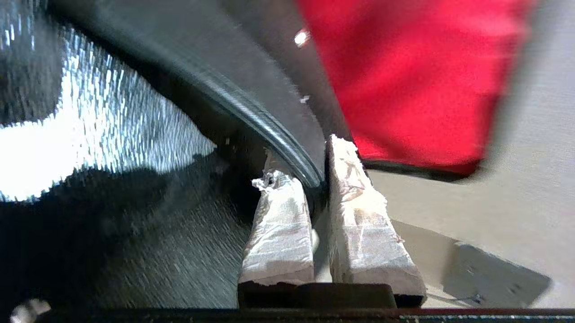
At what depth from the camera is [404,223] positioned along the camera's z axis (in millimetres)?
373

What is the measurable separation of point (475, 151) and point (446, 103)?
5.6cm

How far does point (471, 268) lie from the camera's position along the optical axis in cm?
36.5

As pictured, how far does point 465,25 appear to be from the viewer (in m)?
0.174

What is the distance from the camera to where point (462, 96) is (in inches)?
8.11

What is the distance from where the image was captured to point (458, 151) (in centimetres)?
24.0

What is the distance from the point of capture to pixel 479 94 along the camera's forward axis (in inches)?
7.90

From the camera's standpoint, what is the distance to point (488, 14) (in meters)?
0.164

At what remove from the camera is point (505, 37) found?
0.551 ft

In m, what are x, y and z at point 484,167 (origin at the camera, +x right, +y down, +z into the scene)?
(0.166, 0.004, 0.244)

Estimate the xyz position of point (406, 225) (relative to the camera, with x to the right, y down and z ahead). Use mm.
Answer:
(153, 81, 374)

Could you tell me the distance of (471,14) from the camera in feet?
0.550

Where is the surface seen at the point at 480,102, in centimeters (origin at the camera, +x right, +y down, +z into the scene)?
(13.7, -4.3, 20.4)
